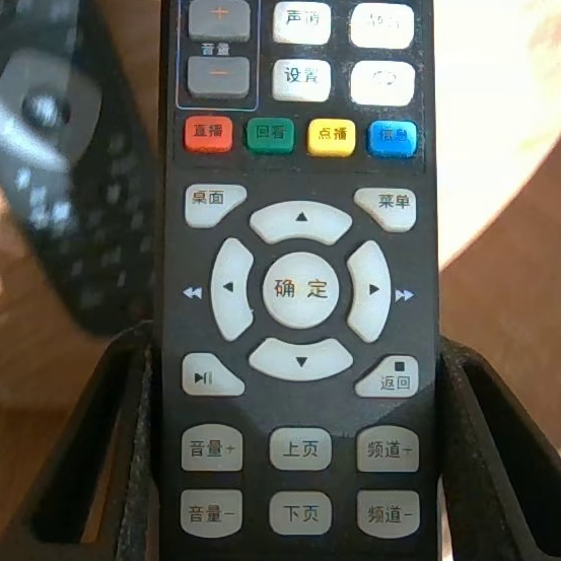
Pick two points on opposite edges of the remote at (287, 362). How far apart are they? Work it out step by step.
Actual size ≈ 4.0 cm
Endpoints: (159, 362), (436, 362)
Size in the image = 436 − 159 = 277 px
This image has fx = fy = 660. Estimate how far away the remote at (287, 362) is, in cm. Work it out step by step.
Depth = focal length × actual size ÷ size in the image = 660 × 4.0 ÷ 277 = 9.5 cm
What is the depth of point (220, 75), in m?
0.097
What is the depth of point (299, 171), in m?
0.096
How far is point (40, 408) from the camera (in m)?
0.265
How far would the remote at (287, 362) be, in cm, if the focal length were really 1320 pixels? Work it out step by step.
Depth = focal length × actual size ÷ size in the image = 1320 × 4.0 ÷ 277 = 19.1 cm
